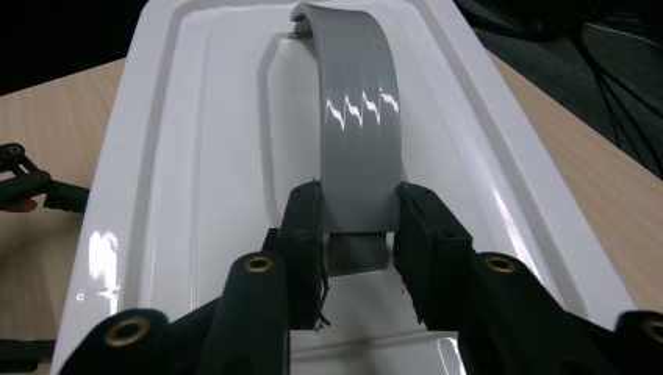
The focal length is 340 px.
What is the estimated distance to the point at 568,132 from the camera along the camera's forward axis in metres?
0.32

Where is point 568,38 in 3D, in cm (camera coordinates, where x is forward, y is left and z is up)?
(138.6, -97.7, 61.3)

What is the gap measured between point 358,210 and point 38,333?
9.77 inches

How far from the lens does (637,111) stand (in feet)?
3.86

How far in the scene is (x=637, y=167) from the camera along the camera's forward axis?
30.0cm

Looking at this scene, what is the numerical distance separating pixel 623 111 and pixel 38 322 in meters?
1.58

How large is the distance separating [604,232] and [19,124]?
51.1 cm

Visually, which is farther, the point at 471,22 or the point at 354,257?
the point at 471,22

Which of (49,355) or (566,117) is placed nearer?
(49,355)

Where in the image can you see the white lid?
(194, 157)

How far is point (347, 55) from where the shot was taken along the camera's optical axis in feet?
0.35

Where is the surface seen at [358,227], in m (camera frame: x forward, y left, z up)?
(0.097, -0.008, -0.012)

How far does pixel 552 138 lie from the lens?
0.31 m

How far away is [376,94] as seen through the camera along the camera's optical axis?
0.334ft

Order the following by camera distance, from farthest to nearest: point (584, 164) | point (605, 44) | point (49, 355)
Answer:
point (605, 44)
point (584, 164)
point (49, 355)

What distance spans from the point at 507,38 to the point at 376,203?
1583 millimetres

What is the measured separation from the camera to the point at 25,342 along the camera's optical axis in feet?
0.61

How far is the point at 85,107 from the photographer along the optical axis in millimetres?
322
